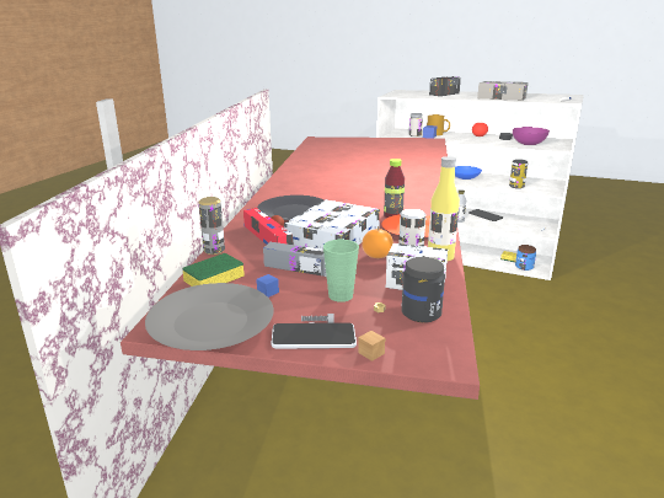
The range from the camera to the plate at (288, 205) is 1573 millimeters.
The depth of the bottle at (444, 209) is 1186 millimeters.
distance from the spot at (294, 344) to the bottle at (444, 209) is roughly 480 millimeters
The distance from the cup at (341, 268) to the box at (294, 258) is 178 millimeters.
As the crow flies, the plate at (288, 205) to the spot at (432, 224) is 506 millimeters.
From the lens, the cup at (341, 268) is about 1027 millimeters away.
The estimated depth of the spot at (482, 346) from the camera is 2075 millimeters.
